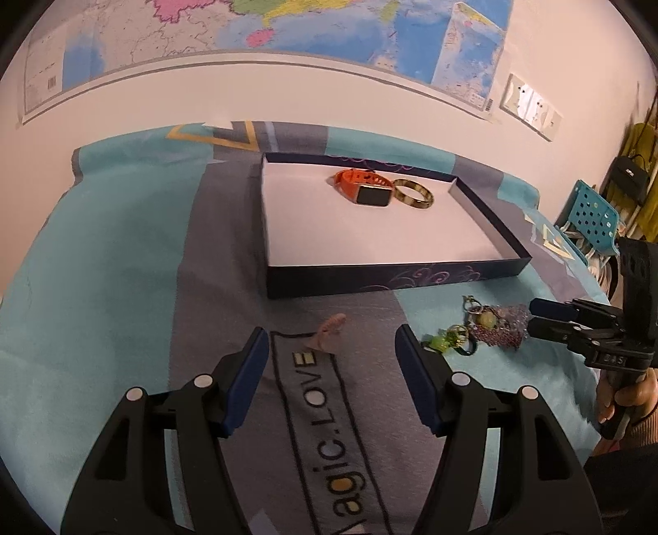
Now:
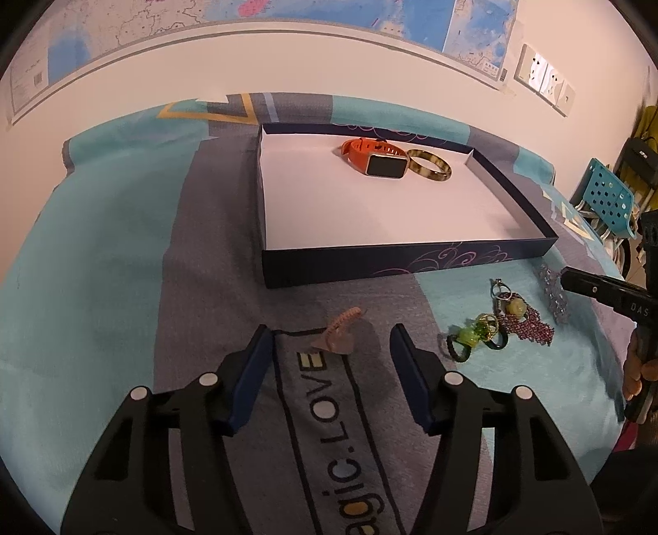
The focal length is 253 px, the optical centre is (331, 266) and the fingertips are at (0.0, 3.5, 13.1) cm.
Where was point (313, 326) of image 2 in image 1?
[307, 330]
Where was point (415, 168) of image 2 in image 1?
[399, 197]
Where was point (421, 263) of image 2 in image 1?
[399, 281]
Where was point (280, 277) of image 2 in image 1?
[280, 290]
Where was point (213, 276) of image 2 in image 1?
[223, 288]
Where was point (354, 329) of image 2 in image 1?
[341, 334]
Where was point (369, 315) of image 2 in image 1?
[353, 323]
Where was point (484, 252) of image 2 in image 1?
[457, 272]
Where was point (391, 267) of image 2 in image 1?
[374, 284]
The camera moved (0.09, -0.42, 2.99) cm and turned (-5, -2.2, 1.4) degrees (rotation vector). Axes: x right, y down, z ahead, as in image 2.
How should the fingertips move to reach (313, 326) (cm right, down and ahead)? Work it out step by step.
Same point in image 1: (307, 330)
Lens distortion: too large to triangulate
Depth ≈ 13.4 cm
Right of the camera = (x − centre x) × depth ÷ focal length = (313 − 331) × 13.4 ÷ 253 = -1.0 cm
Down from the camera = (y − centre y) × depth ÷ focal length = (326 − 266) × 13.4 ÷ 253 = 3.2 cm
From the fingertips = (right, down, depth) − fingertips = (-1.0, 3.2, 13.4) − (0.0, 3.5, 13.1) = (-1.0, -0.3, 0.3) cm
Between the fingers? yes
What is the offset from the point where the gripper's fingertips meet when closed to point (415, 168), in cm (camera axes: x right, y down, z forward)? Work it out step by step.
Same point in image 1: (399, 197)
Lens distortion: small
Without the rotation = (399, 197) rotated by (5, 2.2, -1.4) degrees = (410, 170)
Disparity in x = 410 − 415 = -5 px, too small to triangulate
Depth ≈ 26.0 cm
Right of the camera ≈ 9.5 cm
Down from the camera ≈ -11.0 cm
From the fingertips = (right, down, depth) − fingertips = (9.5, -11.0, 26.0) − (0.0, 3.5, 13.1) = (9.5, -14.5, 12.9) cm
Between the fingers? no
